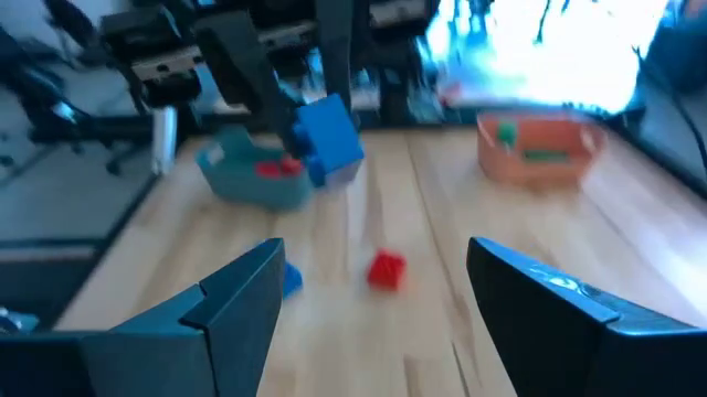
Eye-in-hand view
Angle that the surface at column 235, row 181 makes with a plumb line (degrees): 2
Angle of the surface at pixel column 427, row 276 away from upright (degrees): 90
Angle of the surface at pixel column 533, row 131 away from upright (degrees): 21
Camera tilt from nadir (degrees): 53
